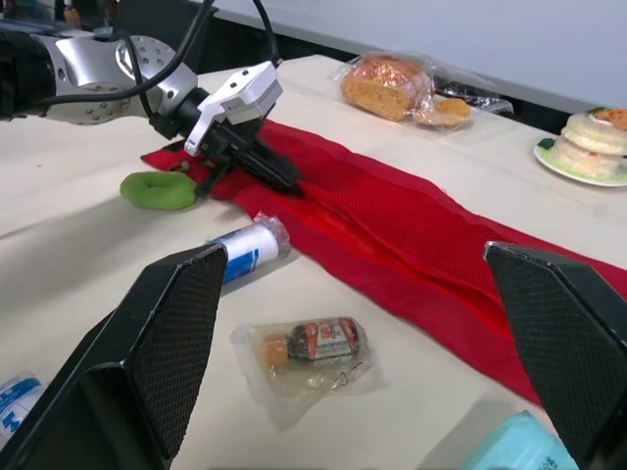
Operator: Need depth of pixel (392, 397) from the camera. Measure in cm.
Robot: about 22.9 centimetres
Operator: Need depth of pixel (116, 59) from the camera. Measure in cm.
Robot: about 30.8 centimetres
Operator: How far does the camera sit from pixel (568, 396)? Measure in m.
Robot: about 0.069 metres
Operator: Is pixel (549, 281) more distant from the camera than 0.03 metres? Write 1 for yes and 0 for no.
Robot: 1
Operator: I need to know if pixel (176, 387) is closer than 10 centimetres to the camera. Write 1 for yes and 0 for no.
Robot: 1
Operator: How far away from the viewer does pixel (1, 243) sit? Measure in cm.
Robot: about 31.2 centimetres
